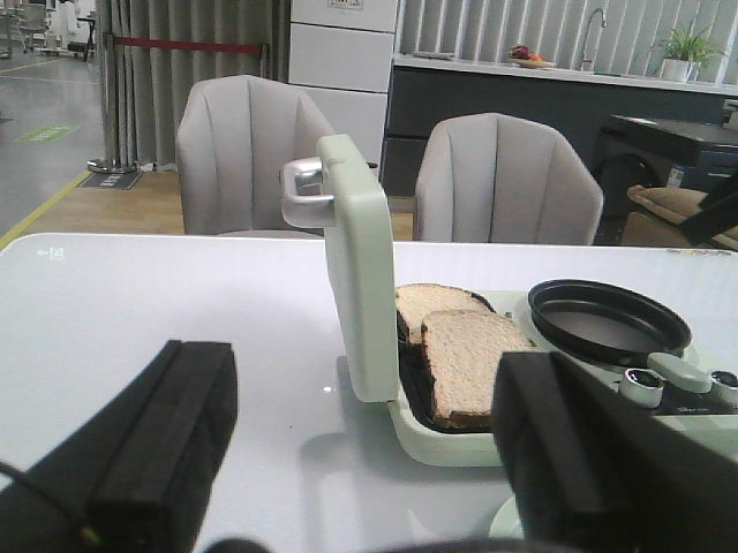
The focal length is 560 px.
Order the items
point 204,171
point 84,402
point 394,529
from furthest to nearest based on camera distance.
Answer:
point 204,171 → point 84,402 → point 394,529

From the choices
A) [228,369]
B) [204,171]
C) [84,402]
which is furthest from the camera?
[204,171]

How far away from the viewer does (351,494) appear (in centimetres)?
44.4

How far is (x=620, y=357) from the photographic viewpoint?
543 mm

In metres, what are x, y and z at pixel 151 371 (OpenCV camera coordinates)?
(-0.037, 0.021, 0.097)

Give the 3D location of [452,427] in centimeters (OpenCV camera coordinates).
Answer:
(6.3, 13.6, 43.5)

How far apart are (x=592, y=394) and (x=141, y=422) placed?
69 mm

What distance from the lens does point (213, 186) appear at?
1648mm

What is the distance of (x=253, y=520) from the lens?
1.363 ft

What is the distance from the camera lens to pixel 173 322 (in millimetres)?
658

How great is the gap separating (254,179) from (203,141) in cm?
20.8

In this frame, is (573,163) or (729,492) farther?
(573,163)

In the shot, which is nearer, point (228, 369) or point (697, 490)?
point (697, 490)

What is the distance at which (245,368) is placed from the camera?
1.925 ft

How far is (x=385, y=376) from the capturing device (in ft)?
1.314

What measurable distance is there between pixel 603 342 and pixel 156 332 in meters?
0.485

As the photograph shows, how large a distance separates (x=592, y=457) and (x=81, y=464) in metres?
0.071

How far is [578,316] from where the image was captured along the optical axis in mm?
654

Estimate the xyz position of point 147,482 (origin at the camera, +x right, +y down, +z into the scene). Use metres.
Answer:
(-0.028, 0.029, 0.073)

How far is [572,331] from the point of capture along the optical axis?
613mm

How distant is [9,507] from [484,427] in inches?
15.97

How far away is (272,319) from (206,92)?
1145 millimetres

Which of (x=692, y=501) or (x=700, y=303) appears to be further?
(x=700, y=303)
